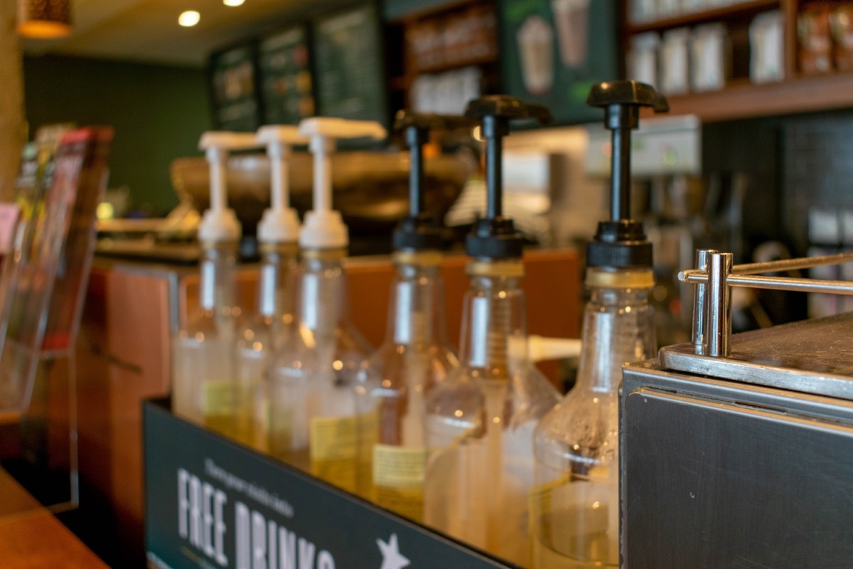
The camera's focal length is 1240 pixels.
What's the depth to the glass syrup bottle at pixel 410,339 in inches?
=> Close to 38.6 in.
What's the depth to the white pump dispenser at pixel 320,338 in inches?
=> Close to 40.6 in.
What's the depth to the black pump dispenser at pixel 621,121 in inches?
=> Close to 34.8 in.
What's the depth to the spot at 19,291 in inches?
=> Close to 48.4 in.
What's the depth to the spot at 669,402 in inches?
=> Close to 31.9 in.
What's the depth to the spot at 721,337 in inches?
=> Close to 31.9 in.
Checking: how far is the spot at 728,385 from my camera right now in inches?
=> Looks like 31.5 in.
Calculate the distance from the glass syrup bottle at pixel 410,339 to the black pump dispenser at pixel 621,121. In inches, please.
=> Around 9.5 in, point to point.
